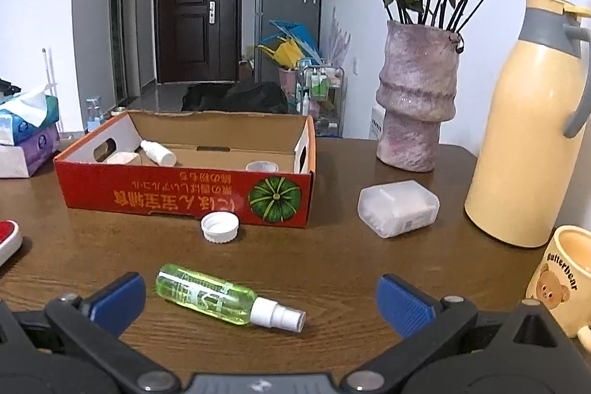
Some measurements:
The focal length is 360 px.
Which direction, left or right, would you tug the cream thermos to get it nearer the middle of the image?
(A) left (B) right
(A) left
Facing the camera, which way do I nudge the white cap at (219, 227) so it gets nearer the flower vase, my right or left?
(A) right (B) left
(B) left
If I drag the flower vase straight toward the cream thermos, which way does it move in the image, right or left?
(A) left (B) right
(B) right
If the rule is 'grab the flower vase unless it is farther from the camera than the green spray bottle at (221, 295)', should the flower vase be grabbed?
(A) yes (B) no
(B) no
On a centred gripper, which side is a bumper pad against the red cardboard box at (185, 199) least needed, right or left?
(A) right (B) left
(A) right
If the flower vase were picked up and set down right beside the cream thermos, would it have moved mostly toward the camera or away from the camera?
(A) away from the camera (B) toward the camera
(B) toward the camera
